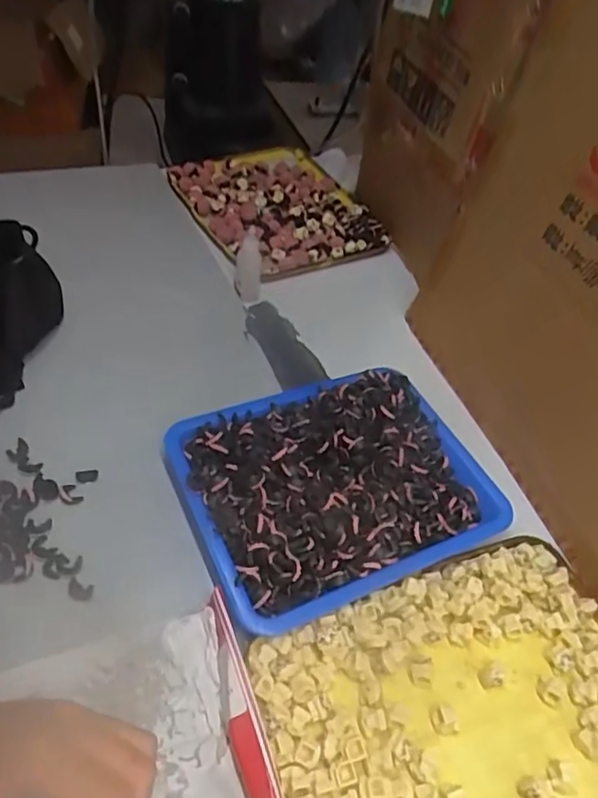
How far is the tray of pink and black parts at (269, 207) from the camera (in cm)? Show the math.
Edge pixels: (167, 171), (389, 245)
Physical size ≈ 28.8 cm
Size in pixels = √((389 - 167)² + (245 - 171)²) = 234 px
Focal length ≈ 570 px
Depth = focal length × physical size / size in pixels = 570 × 28.8 / 234 = 70.2 cm
